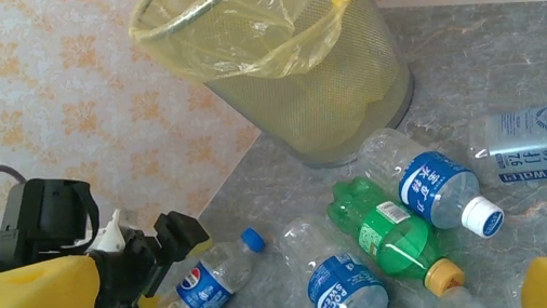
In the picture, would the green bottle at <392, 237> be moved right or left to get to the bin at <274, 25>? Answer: left
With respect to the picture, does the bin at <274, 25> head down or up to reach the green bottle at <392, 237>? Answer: down
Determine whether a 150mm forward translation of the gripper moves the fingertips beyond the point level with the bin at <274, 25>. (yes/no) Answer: no
